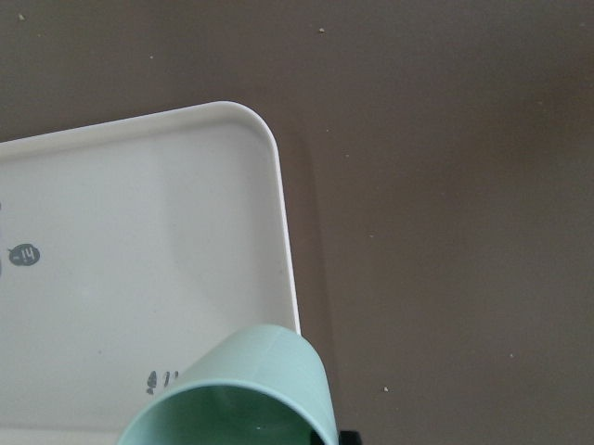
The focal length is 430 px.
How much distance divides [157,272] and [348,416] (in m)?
0.154

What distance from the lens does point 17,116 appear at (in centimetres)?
30.6

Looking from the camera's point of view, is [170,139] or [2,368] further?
[2,368]

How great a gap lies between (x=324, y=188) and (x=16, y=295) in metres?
0.245

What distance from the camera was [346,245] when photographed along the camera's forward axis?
0.836 feet

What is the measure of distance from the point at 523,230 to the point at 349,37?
0.144m

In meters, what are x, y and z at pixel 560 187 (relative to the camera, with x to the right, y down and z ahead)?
(0.137, -0.018, 0.225)

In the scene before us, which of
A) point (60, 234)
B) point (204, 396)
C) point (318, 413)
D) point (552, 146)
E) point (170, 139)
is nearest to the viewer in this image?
point (318, 413)

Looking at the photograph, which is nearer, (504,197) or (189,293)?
(504,197)

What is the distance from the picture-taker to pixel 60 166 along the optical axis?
0.298 meters

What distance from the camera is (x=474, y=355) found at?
0.242 m

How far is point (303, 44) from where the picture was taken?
9.89 inches

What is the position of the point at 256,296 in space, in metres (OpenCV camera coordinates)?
(-0.026, 0.047, 0.271)

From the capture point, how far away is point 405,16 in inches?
9.30

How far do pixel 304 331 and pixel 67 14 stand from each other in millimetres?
264

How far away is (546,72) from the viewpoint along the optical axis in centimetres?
22.2

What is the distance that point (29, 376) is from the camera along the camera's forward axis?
32.0cm

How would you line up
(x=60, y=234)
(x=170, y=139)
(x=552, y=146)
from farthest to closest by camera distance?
(x=60, y=234) > (x=170, y=139) > (x=552, y=146)

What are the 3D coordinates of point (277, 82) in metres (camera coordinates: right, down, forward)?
(-0.013, -0.083, 0.257)

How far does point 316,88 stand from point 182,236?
0.127m

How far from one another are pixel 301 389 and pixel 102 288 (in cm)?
20.2

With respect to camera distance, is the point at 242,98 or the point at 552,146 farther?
the point at 242,98

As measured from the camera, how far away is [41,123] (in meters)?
0.301
